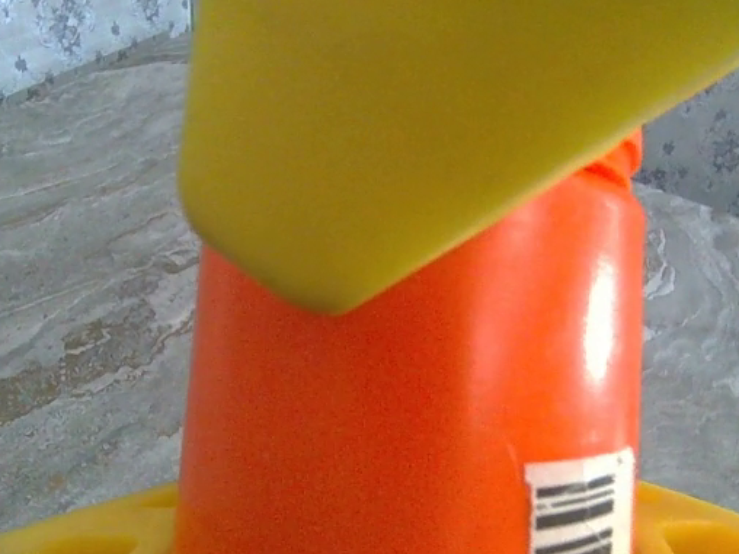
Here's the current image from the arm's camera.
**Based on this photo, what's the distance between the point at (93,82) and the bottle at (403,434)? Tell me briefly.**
Close to 55.9 cm.

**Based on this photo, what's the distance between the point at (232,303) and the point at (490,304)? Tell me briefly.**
Close to 2.4 cm.

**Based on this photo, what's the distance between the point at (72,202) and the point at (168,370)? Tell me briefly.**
Close to 16.1 cm.

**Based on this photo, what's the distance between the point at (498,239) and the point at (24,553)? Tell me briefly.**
Close to 6.1 cm.

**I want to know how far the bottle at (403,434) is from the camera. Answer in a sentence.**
That's 4.8 cm.

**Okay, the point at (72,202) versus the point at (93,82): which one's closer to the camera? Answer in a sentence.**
The point at (72,202) is nearer.

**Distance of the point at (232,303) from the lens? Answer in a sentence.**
The camera is 5.5 cm from the point at (232,303).

